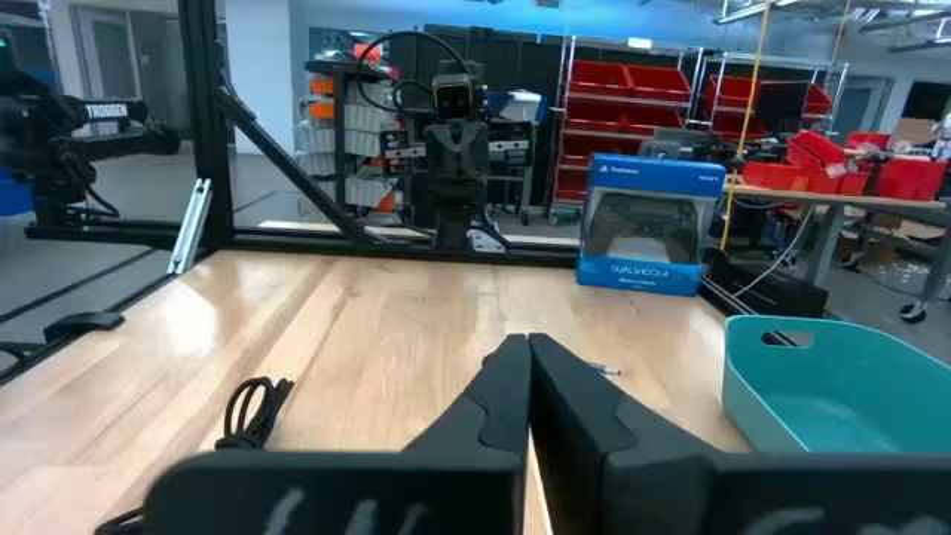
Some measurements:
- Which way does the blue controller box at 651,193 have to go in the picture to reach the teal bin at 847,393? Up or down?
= down
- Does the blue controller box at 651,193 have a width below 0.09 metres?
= Nope
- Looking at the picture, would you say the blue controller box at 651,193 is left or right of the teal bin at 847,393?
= left
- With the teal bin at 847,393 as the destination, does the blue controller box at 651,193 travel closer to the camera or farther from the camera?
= closer
